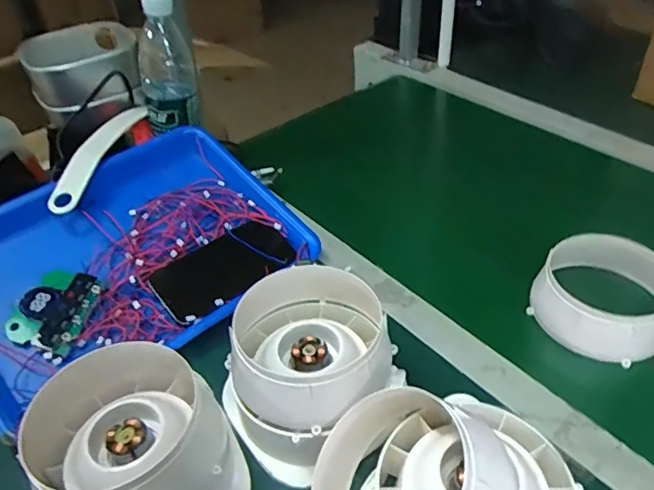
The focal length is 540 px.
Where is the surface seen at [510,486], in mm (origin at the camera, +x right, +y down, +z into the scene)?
(111, 146, 325)

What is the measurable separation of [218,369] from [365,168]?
23.30 inches

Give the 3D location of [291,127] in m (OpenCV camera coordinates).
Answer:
(-0.057, -0.193, 0.886)

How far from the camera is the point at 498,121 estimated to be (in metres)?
0.998

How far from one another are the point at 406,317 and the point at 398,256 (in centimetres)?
53.0

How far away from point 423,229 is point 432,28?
36.3 centimetres

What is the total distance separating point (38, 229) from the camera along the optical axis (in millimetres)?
579

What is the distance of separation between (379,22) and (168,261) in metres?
0.720

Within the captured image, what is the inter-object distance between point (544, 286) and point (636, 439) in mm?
369

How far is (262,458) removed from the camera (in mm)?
427

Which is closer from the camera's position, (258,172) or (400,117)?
(258,172)

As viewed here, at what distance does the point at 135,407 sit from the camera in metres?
0.393

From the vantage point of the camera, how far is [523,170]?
1.009 m

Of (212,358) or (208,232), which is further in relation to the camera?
(208,232)

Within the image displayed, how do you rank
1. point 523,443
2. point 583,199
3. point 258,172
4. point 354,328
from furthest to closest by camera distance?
point 583,199, point 258,172, point 354,328, point 523,443

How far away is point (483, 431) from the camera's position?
343 mm

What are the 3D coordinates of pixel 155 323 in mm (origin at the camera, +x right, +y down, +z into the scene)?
(-164, 75, 520)

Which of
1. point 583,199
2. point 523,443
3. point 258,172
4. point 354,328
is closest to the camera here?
point 523,443

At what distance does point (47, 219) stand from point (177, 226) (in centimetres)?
13.3

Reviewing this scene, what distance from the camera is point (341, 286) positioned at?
0.466 m

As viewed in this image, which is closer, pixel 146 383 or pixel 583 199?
pixel 146 383

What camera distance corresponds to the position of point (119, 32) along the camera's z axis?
828 mm

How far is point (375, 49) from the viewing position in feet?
3.413
